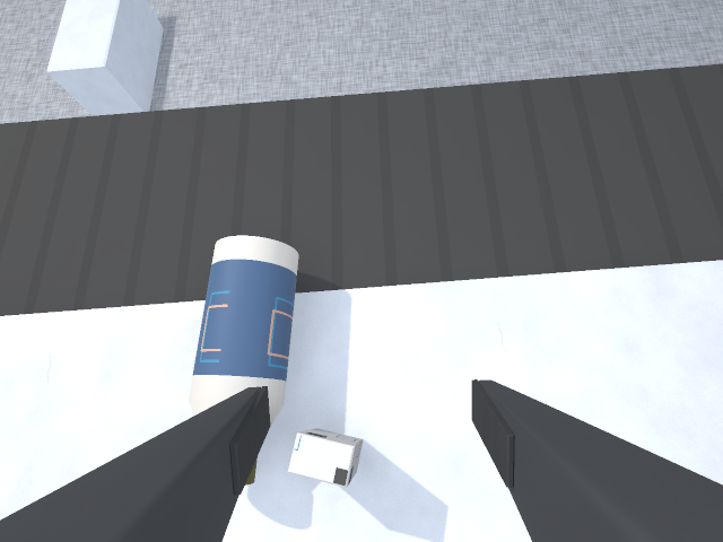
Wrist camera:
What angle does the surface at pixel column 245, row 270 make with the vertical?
81°
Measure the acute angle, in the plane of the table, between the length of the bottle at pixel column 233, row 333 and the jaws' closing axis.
86°
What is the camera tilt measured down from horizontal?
71°
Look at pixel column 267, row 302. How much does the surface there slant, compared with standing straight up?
49°
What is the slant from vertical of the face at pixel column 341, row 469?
89°
